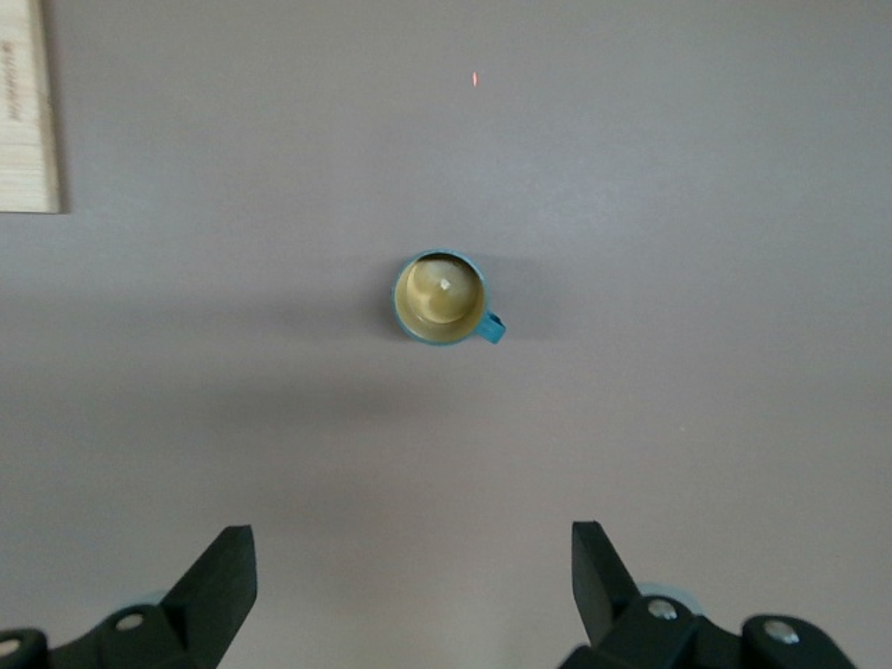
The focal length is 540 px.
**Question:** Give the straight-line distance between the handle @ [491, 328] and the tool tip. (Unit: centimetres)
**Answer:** 37.4 centimetres

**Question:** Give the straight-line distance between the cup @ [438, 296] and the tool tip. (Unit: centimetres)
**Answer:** 39.7 centimetres

